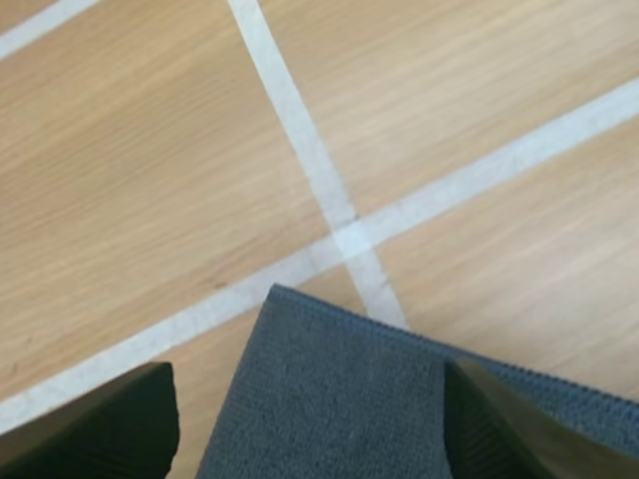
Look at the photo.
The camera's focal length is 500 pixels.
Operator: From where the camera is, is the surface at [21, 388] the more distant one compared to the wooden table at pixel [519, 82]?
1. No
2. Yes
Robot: 2.
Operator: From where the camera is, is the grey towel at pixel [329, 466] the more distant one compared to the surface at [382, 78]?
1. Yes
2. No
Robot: 2.
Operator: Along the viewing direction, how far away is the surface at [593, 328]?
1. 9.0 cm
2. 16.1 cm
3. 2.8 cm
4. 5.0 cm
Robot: 2.
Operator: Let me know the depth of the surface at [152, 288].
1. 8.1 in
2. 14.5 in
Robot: 1.
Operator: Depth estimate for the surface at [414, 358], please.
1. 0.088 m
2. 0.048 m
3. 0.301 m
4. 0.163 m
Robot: 4.
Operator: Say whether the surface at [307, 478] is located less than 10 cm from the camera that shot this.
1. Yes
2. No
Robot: 2.
